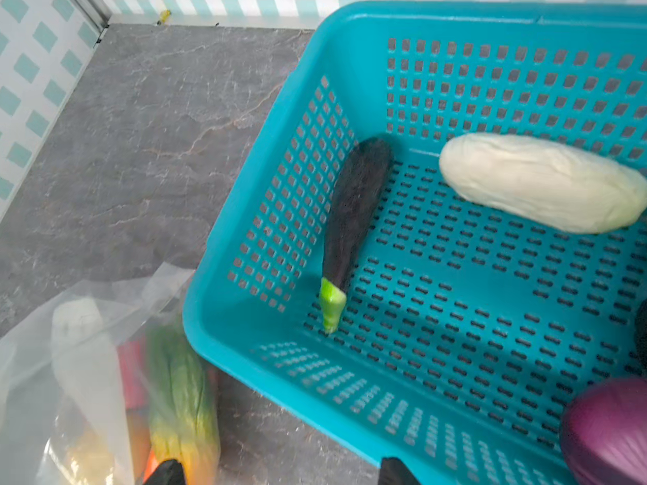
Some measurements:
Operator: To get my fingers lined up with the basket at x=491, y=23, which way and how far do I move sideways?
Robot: right by 13.5 cm
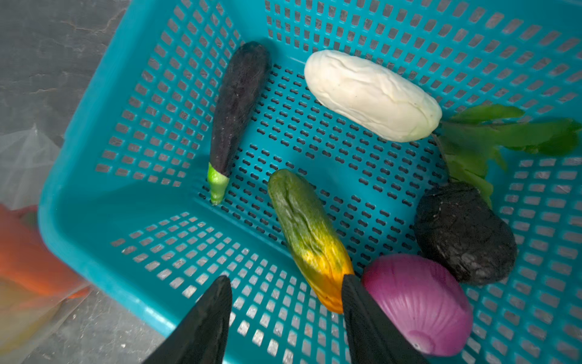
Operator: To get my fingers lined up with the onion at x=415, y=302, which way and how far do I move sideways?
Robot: right by 9.1 cm
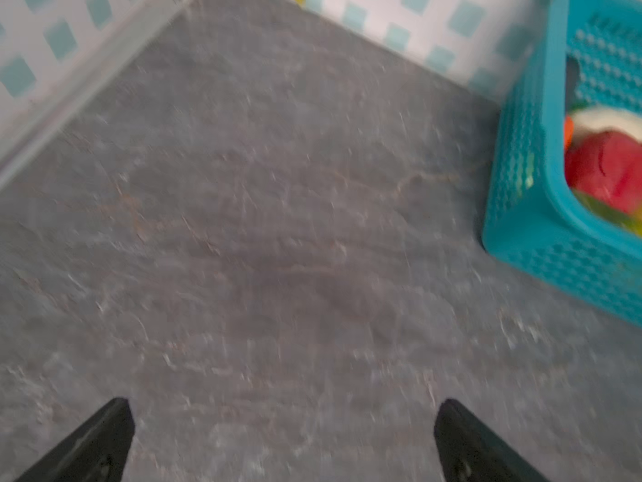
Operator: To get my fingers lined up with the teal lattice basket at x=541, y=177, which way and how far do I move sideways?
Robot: right by 16.0 cm
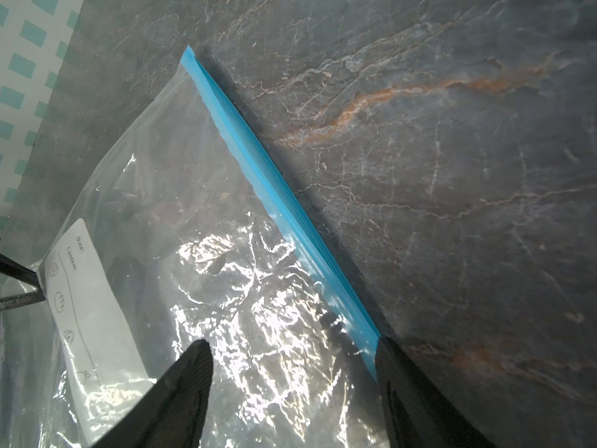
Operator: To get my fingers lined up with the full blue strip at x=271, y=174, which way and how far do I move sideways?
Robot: left by 1.1 cm
